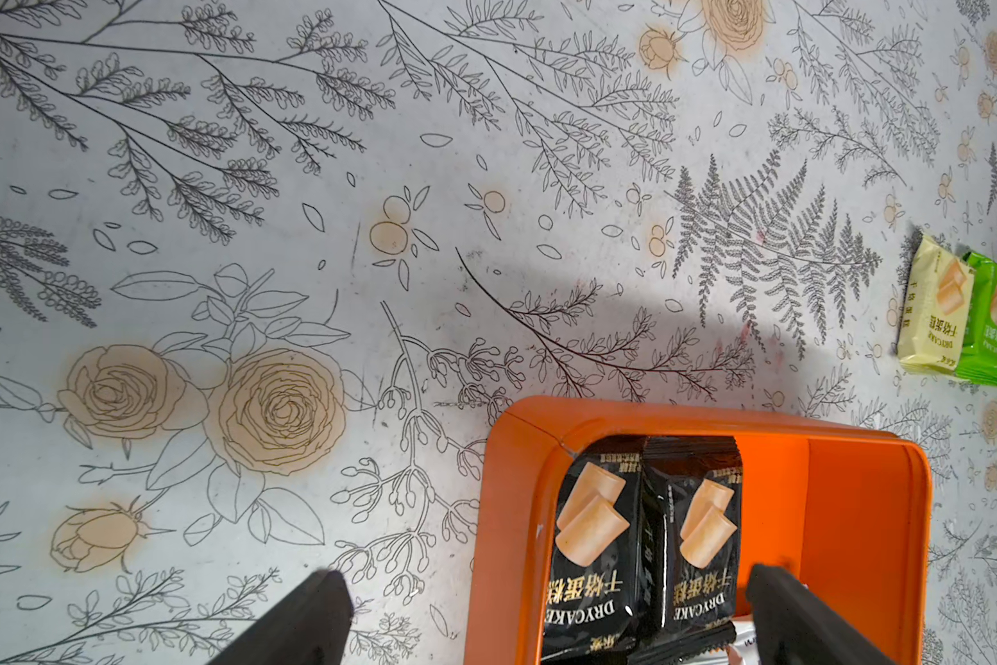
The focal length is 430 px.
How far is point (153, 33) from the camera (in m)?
0.13
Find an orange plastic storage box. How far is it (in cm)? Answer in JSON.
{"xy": [837, 490], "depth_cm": 22.3}
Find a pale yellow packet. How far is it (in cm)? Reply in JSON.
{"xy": [931, 324], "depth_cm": 26.2}
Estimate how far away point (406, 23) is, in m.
0.16
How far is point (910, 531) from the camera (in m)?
0.19
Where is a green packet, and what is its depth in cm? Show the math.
Pixel: (983, 366)
Edge pixels: (981, 383), (992, 260)
Size in pixels = sqrt((992 - 981)**2 + (383 - 260)**2) = 123 px
Physical size ~ 7.6 cm
Depth = focal length * physical size / size in pixels = 430 * 7.6 / 123 = 26.6 cm
